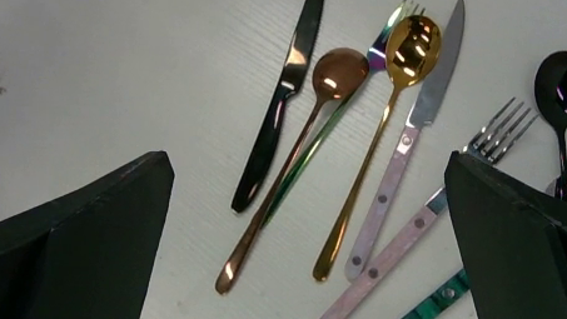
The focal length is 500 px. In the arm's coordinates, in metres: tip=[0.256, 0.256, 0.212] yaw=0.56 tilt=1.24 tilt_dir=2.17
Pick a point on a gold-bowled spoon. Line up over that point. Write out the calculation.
Gold-bowled spoon: at (341, 70)
Spot straight below the gripper: (345, 236)
Error right in the picture ~ 0.001 m
Error up in the picture ~ 0.121 m
Picture right, in the arm's axes = (cos(yaw), sin(yaw)) = (cos(0.56), sin(0.56)) = (0.847, 0.531)
Picture up, in the arm's axes = (-sin(yaw), cos(yaw)) = (-0.531, 0.847)
Move = error right * picture right + error up * picture up = 0.001 * (0.847, 0.531) + 0.121 * (-0.531, 0.847) = (-0.063, 0.103) m
Goal = tip + move = (0.256, 0.256) + (-0.063, 0.103) = (0.193, 0.359) m
Distance to move = sqrt((-0.063)**2 + 0.103**2) = 0.121 m
Lined up already (within 0.02 m)? 0.121 >= 0.02, so no
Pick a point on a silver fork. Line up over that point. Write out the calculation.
Silver fork: at (497, 136)
Spot straight below the gripper: (345, 236)
Error right in the picture ~ 0.112 m
Error up in the picture ~ 0.068 m
Picture right, in the arm's axes = (cos(yaw), sin(yaw)) = (cos(0.56), sin(0.56)) = (0.847, 0.531)
Picture up, in the arm's axes = (-sin(yaw), cos(yaw)) = (-0.531, 0.847)
Move = error right * picture right + error up * picture up = 0.112 * (0.847, 0.531) + 0.068 * (-0.531, 0.847) = (0.059, 0.117) m
Goal = tip + move = (0.256, 0.256) + (0.059, 0.117) = (0.315, 0.373) m
Distance to move = sqrt(0.059**2 + 0.117**2) = 0.131 m
Lined up already (within 0.02 m)? 0.131 >= 0.02, so no
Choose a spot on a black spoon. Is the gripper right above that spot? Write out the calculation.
Black spoon: at (563, 83)
Spot straight below the gripper: (345, 236)
Error right in the picture ~ 0.159 m
Error up in the picture ~ 0.101 m
Picture right, in the arm's axes = (cos(yaw), sin(yaw)) = (cos(0.56), sin(0.56)) = (0.847, 0.531)
Picture up, in the arm's axes = (-sin(yaw), cos(yaw)) = (-0.531, 0.847)
Move = error right * picture right + error up * picture up = 0.159 * (0.847, 0.531) + 0.101 * (-0.531, 0.847) = (0.081, 0.170) m
Goal = tip + move = (0.256, 0.256) + (0.081, 0.170) = (0.337, 0.426) m
Distance to move = sqrt(0.081**2 + 0.170**2) = 0.188 m
Lined up (within 0.02 m)? 0.188 >= 0.02, so no
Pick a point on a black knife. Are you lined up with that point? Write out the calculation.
Black knife: at (297, 64)
Spot straight below the gripper: (345, 236)
Error right in the picture ~ -0.034 m
Error up in the picture ~ 0.132 m
Picture right, in the arm's axes = (cos(yaw), sin(yaw)) = (cos(0.56), sin(0.56)) = (0.847, 0.531)
Picture up, in the arm's axes = (-sin(yaw), cos(yaw)) = (-0.531, 0.847)
Move = error right * picture right + error up * picture up = -0.034 * (0.847, 0.531) + 0.132 * (-0.531, 0.847) = (-0.099, 0.094) m
Goal = tip + move = (0.256, 0.256) + (-0.099, 0.094) = (0.157, 0.350) m
Distance to move = sqrt((-0.099)**2 + 0.094**2) = 0.137 m
Lined up (within 0.02 m)? 0.137 >= 0.02, so no
